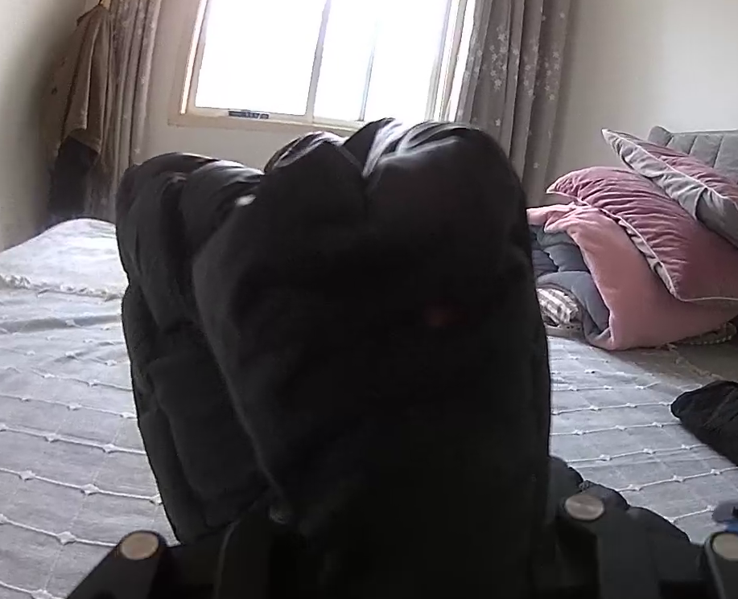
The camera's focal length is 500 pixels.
Point (410, 518) lies at roughly 0.070 m from the camera.
Out of point (359, 334) and point (706, 166), closest to the camera is point (359, 334).
distance from point (459, 464) to point (706, 166) is roughly 1.202 m
Seen from the camera, point (459, 464) lies at a depth of 0.071 m.
